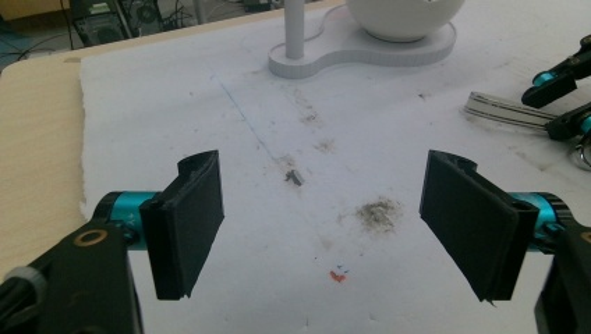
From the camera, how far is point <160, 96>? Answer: 303 millimetres
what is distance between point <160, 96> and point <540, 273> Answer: 336 millimetres
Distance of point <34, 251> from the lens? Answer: 210 millimetres
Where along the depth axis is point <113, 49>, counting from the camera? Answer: 411 millimetres
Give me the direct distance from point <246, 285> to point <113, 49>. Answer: 396 millimetres
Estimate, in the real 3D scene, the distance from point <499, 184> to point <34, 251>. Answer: 340 millimetres
